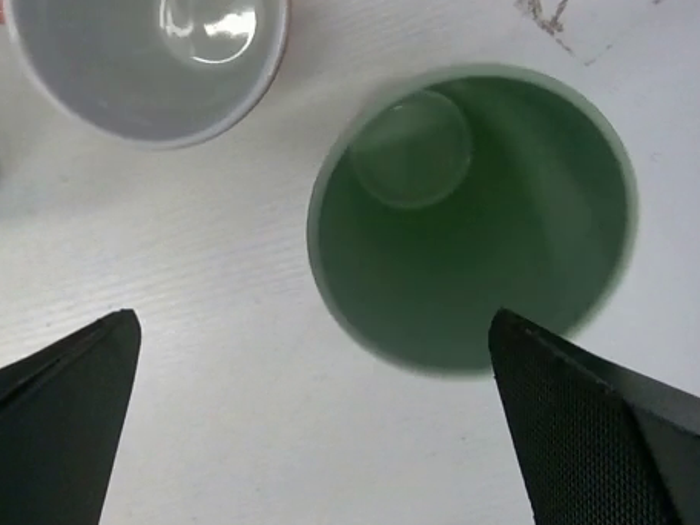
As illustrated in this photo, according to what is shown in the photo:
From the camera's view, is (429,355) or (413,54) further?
(413,54)

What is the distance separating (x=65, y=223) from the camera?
0.940 feet

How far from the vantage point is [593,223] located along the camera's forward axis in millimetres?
180

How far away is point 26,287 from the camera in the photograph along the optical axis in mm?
298

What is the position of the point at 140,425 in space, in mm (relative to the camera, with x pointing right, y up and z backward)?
(-116, -90, -329)

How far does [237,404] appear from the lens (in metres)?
0.33

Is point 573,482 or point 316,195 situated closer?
point 573,482

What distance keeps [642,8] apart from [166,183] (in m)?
0.23

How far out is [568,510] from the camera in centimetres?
10.6

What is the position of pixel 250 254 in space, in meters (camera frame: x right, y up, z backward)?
(-0.049, 0.004, -0.295)

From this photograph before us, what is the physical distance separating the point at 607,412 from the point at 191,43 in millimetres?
233

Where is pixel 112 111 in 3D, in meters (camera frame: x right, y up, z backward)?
(-0.072, 0.046, -0.178)

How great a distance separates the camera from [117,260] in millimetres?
294

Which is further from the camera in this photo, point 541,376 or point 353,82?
point 353,82

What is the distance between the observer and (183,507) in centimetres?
35.0

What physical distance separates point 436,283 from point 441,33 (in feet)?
0.38

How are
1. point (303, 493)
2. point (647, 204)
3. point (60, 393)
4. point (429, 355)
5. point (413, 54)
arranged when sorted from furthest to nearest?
point (303, 493) > point (647, 204) > point (413, 54) > point (429, 355) > point (60, 393)

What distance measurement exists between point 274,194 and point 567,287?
148 millimetres

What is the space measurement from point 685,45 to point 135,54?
0.769 ft

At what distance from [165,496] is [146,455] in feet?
0.10

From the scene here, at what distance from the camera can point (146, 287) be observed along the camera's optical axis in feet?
0.98

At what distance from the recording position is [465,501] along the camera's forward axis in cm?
35.4

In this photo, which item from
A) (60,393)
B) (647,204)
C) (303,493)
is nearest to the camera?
(60,393)
